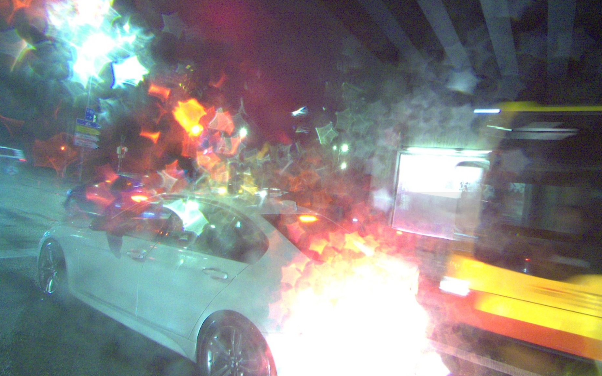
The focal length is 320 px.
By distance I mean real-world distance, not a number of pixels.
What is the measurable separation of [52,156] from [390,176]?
5021cm

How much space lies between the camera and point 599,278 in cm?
314

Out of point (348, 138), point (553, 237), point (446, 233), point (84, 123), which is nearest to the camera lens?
point (553, 237)

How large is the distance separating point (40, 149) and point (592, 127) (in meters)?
58.3

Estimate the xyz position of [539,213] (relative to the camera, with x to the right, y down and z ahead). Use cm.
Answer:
(260, 27, 350)

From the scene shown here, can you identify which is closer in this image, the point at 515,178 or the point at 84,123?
the point at 515,178

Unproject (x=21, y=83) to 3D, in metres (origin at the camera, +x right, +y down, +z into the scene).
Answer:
(-47.37, -17.05, 54.89)

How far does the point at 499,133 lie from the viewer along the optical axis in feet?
12.7

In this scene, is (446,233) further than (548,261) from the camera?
Yes

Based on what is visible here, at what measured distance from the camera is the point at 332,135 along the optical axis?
37.4 m

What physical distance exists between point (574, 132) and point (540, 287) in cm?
163

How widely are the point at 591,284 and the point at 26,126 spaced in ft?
229

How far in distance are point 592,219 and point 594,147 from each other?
725mm

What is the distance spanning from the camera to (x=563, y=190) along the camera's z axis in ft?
11.3

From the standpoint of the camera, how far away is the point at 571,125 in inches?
135

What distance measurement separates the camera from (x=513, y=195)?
3624 mm

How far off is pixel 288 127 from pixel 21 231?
79.0 ft

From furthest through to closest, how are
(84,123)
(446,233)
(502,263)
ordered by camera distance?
(84,123) > (446,233) > (502,263)

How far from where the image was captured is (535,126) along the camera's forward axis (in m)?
3.59

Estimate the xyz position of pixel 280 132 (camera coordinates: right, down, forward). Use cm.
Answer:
(-183, -472, 2863)

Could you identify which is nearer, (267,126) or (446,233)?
(446,233)

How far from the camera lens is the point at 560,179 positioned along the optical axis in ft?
11.2

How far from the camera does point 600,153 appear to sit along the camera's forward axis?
3.29 meters
